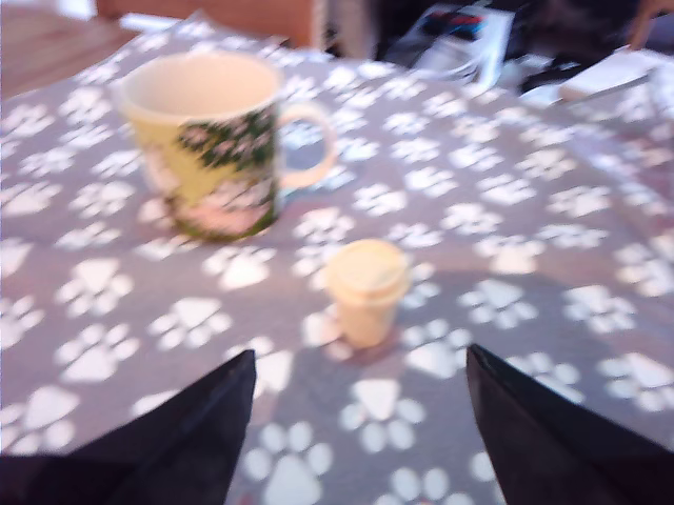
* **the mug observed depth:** 22.3 cm
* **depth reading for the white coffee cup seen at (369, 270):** 20.0 cm
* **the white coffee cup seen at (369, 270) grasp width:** 3.3 cm
